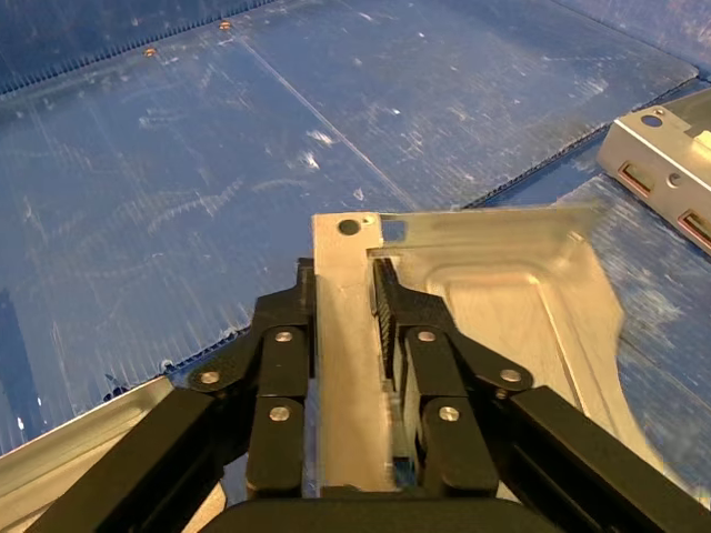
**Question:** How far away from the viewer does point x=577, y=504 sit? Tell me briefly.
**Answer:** I'd estimate 9 centimetres.

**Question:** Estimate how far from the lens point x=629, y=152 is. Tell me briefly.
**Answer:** Around 22 centimetres.

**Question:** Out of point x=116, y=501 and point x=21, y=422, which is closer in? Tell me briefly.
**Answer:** That's point x=116, y=501.

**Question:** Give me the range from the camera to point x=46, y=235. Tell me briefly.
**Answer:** Approximately 21 centimetres.

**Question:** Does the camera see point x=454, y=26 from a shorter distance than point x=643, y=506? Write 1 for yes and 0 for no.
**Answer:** 0

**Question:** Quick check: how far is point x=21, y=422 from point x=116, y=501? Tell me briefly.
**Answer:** Straight line: 12 centimetres.

